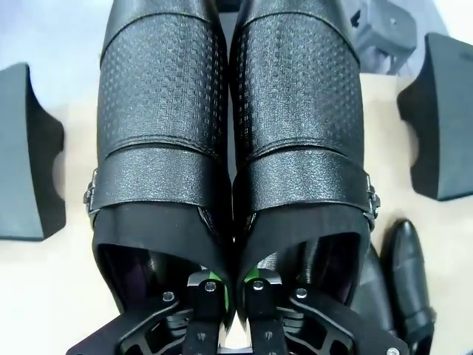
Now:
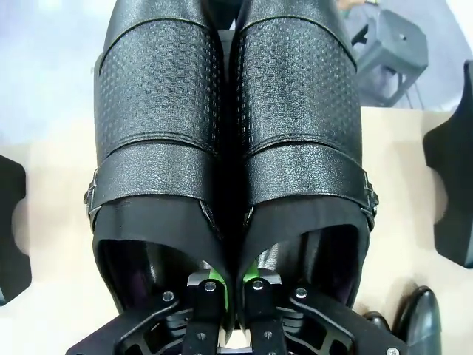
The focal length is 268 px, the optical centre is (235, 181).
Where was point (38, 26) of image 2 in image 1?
[44, 17]
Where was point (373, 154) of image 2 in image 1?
hidden
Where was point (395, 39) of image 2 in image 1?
[385, 23]
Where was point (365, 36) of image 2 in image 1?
[358, 21]
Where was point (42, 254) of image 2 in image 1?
[78, 198]
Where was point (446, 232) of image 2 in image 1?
[420, 172]
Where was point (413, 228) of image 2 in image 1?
[391, 170]
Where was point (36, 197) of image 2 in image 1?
[74, 149]
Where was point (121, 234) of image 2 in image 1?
on the gripper
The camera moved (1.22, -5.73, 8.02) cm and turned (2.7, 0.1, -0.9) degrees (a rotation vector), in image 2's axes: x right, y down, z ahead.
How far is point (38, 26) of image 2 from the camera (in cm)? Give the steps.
Match in image 1: (44, 17)
Lens distortion: too large to triangulate
Estimated depth ≈ 118.3 cm
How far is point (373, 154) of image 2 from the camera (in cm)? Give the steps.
Match in image 1: hidden, so can't triangulate
Estimated depth ≈ 30.3 cm
